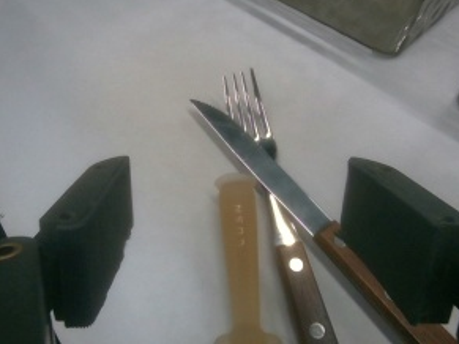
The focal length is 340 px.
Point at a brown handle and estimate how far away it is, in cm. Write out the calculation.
Pixel: (311, 322)
Opposite edges: (291, 300), (319, 290)
Apparent span = sqrt((319 - 291)**2 + (300 - 290)**2) = 30 px
True span ~ 1.3 cm
Depth = focal length * true span / apparent span = 340 * 1.3 / 30 = 14.7 cm
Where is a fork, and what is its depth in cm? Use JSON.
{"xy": [245, 108], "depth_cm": 21.6}
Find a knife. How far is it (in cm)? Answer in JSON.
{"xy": [311, 221], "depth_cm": 16.2}
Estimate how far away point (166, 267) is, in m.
0.165
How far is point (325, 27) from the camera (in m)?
0.250
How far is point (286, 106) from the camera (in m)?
0.213
